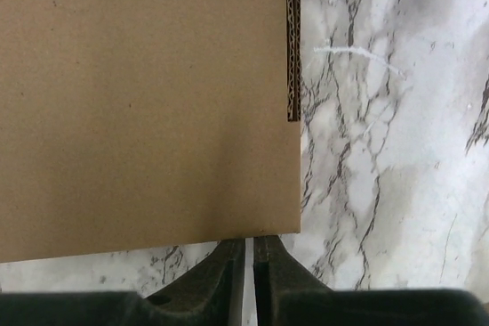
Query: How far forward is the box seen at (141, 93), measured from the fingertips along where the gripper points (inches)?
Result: 0.5 in
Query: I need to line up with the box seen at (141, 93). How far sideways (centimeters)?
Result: left: 3.2 cm
